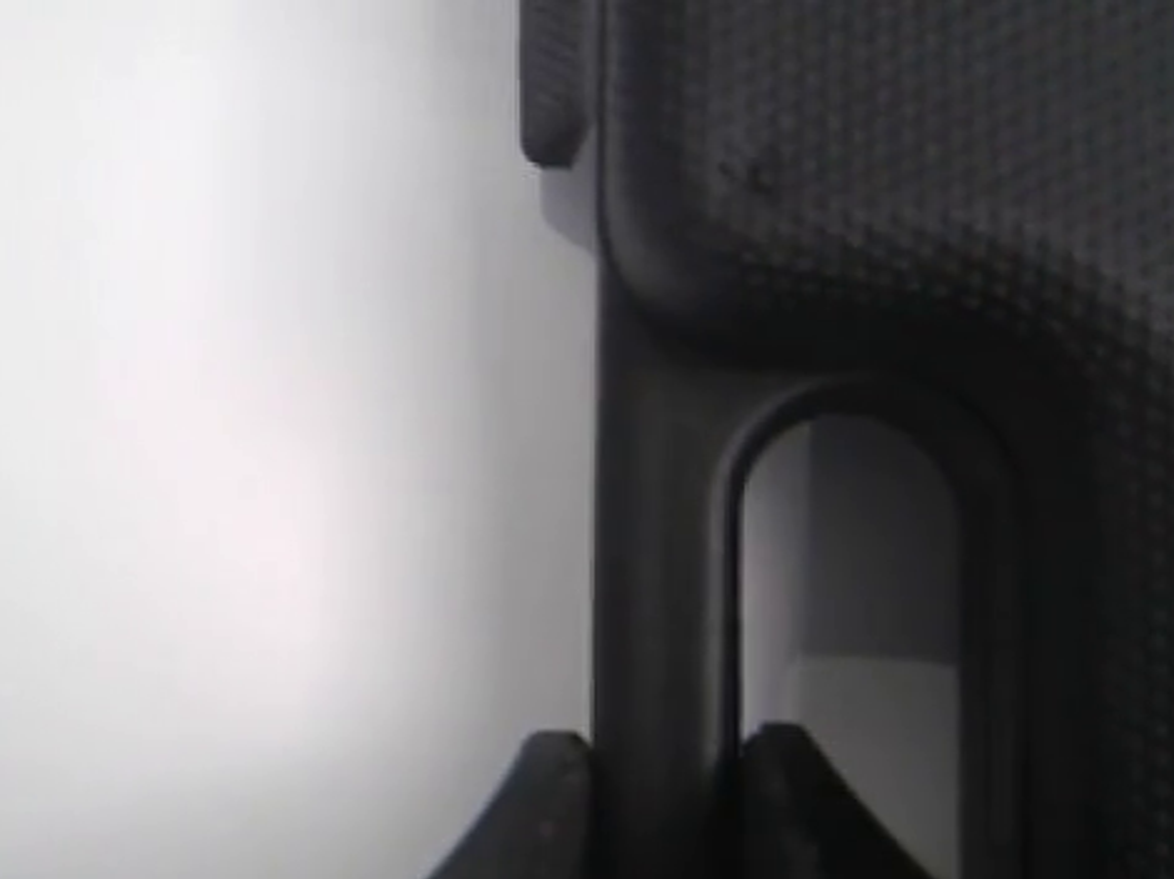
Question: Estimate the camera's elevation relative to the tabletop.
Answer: Roughly 15.0 cm

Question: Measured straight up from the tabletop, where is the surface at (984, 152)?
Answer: Roughly 5.2 cm

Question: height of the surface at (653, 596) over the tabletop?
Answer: Roughly 4.0 cm

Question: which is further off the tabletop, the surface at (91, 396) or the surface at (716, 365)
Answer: The surface at (716, 365)

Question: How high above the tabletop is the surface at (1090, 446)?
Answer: Roughly 4.7 cm

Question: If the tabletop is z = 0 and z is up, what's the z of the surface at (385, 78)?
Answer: Roughly 0.0 cm

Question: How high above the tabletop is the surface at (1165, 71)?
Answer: Roughly 5.2 cm

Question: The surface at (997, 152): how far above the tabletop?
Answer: Roughly 5.2 cm

